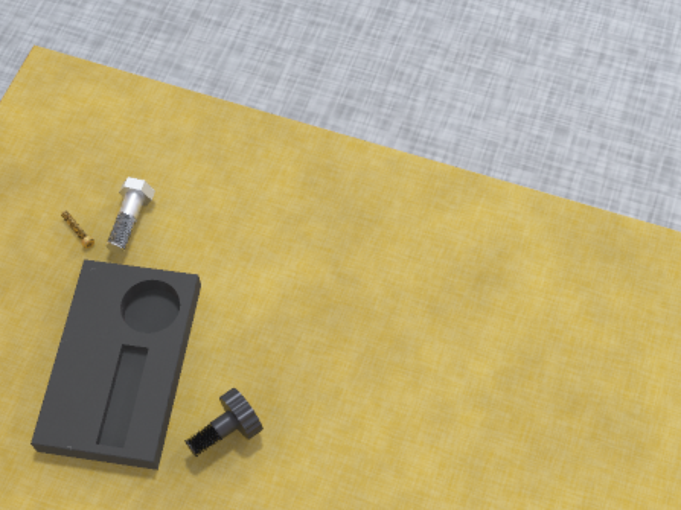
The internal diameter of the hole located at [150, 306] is 3 cm.
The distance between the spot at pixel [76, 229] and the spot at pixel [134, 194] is 4 cm.
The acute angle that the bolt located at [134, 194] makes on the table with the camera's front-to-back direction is 15 degrees.
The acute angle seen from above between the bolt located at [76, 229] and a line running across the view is 51 degrees.
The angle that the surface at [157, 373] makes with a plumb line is 90 degrees.
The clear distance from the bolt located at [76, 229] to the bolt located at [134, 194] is 1 cm.
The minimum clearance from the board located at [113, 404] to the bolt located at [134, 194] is 1 cm.
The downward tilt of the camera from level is 60 degrees.
